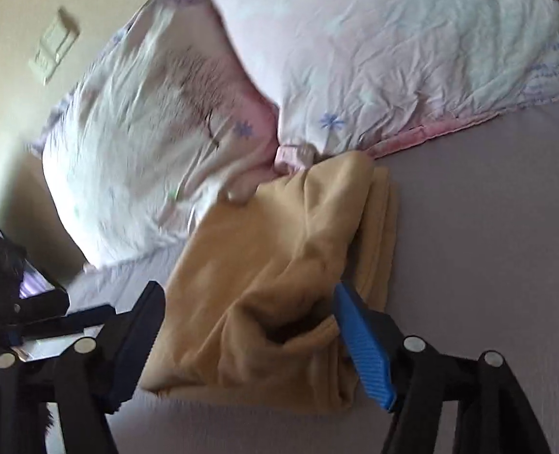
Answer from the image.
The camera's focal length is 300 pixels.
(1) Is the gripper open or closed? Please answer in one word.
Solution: Open
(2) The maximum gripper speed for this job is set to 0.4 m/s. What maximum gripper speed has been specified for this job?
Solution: The maximum gripper speed specified is 0.4 m/s.
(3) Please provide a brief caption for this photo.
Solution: Gripper approaching cloth on a bed
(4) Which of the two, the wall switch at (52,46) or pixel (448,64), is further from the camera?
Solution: The wall switch at (52,46).
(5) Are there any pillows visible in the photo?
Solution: Yes, pillows are visible in the background.
